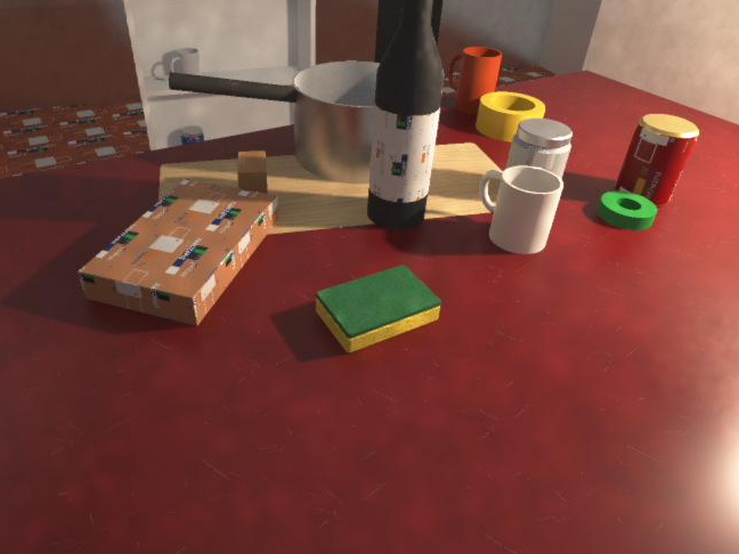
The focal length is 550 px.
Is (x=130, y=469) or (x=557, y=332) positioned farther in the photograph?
(x=557, y=332)

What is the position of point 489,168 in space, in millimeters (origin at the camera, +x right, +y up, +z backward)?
(185, 168, -851)

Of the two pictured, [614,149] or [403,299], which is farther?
[614,149]

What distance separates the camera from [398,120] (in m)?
0.609

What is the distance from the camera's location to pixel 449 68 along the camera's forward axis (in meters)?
1.050

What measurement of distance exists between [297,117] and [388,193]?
212 millimetres

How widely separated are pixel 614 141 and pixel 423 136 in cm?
49.6

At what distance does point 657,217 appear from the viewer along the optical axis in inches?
30.00

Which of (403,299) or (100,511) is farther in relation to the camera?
(403,299)

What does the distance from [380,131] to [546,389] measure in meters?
0.330

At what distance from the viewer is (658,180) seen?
2.470 ft

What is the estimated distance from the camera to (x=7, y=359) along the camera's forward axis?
0.488m

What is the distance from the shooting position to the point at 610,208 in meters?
0.735

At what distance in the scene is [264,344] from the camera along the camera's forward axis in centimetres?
52.4

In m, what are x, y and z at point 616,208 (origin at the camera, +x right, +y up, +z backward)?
(0.325, 0.091, -0.736)

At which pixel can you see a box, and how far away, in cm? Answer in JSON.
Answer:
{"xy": [252, 171], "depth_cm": 69.3}

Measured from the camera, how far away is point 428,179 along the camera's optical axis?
676mm

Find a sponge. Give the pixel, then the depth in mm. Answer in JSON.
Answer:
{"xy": [376, 307], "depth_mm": 539}

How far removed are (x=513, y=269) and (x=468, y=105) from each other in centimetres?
48.4

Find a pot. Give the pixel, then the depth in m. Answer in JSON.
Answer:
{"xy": [317, 122], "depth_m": 0.745}
